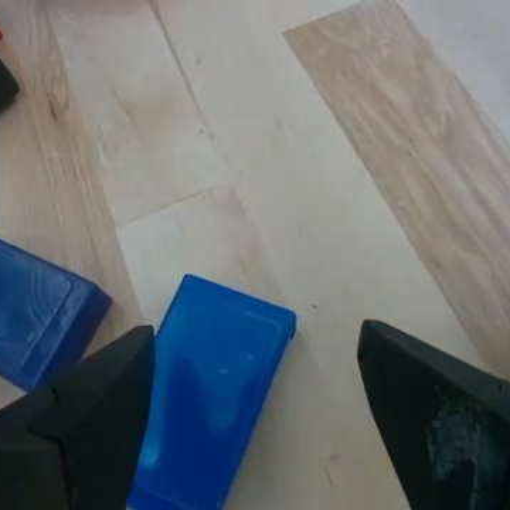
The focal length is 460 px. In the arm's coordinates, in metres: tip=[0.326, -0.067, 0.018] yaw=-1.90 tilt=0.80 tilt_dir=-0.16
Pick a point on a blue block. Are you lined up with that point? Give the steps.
Blue block: pixel (206, 390)
Where the gripper would land if lowered straight down: (265, 350)
Gap right in the image ≈ -0.015 m
Gap up in the image ≈ -0.011 m
Image right, in the arm's axes = (cos(yaw), sin(yaw)) = (cos(-1.90), sin(-1.90)) = (-0.323, -0.946)
Image up, in the arm's axes = (-sin(yaw), cos(yaw)) = (0.946, -0.323)
Move = gap right · image right + gap up · image up = -0.015 · (-0.323, -0.946) + (-0.011) · (0.946, -0.323) = (-0.006, 0.018) m
Goal = tip + move = (0.326, -0.067) + (-0.006, 0.018) = (0.320, -0.049) m
Distance to move = √((-0.006)² + 0.018²) = 0.019 m
Lined up (within 0.02 m)? 0.019 < 0.02, so yes
